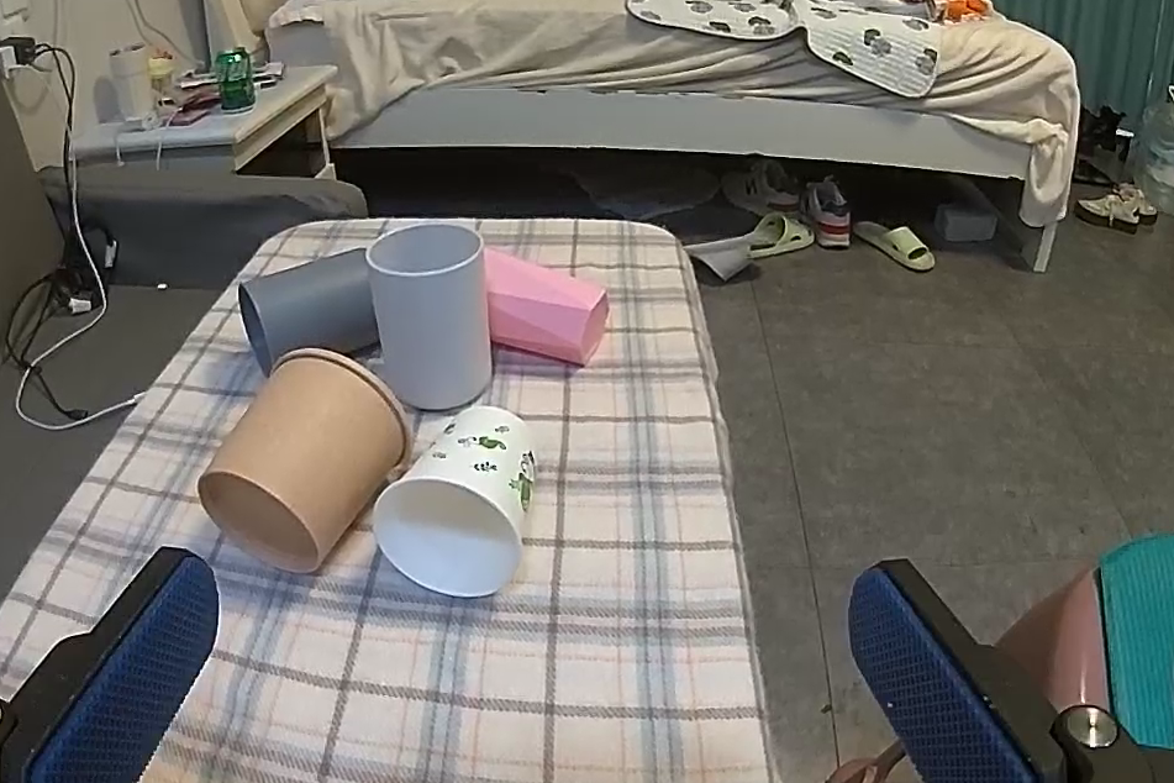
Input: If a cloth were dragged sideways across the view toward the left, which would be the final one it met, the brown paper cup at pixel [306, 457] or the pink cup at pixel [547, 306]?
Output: The brown paper cup.
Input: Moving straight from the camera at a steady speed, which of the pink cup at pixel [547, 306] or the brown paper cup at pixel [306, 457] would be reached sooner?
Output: The brown paper cup.
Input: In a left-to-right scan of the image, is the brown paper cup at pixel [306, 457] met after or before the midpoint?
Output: Before.
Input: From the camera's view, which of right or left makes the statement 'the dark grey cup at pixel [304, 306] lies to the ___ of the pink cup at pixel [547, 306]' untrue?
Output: Right.
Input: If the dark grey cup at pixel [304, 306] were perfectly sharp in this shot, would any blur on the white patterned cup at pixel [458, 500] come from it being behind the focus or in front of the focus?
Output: In front of the focus.
